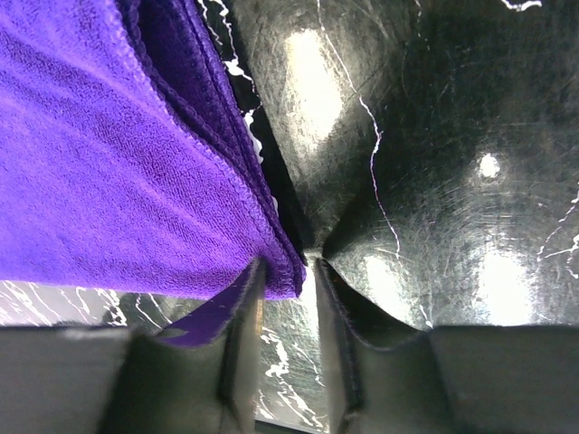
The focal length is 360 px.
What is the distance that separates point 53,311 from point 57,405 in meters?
0.380

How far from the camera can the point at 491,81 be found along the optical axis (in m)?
0.090

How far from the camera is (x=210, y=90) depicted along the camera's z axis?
0.116m

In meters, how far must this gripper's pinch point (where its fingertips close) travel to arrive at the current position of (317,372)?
0.100

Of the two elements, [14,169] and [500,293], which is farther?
[14,169]

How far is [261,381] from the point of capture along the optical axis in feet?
0.831

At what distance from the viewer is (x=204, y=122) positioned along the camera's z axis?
116 millimetres

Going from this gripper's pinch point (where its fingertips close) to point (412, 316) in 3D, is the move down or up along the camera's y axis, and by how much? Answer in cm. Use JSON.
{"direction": "down", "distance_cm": 2.2}

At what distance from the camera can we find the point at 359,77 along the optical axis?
102mm

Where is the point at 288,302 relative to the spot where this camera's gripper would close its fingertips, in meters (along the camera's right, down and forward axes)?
(-0.001, 0.023, 0.033)

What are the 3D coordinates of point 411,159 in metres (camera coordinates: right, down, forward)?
(0.037, -0.019, 0.111)

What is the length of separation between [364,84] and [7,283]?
1.291 feet

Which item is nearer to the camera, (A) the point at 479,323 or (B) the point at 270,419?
(A) the point at 479,323

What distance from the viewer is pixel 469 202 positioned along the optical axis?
11.2cm

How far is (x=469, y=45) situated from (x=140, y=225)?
15.6cm

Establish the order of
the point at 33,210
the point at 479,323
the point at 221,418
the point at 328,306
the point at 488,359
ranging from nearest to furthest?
the point at 488,359, the point at 221,418, the point at 328,306, the point at 479,323, the point at 33,210

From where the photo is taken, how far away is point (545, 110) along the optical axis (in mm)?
89

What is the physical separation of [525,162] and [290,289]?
0.100m

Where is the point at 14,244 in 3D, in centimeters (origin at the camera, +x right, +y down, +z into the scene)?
(-18.7, 1.6, 23.5)

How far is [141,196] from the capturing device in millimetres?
160

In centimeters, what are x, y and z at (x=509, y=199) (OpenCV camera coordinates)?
(6.6, -0.7, 10.7)

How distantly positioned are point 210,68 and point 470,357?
0.363 feet

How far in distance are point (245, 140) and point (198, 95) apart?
2.2 centimetres

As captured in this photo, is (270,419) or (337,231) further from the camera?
(270,419)

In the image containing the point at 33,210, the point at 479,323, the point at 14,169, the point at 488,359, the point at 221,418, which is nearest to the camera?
the point at 488,359

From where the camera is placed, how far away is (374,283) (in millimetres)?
150

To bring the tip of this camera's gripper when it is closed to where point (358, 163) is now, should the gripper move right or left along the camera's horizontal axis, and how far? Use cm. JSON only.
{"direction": "right", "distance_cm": 2.4}
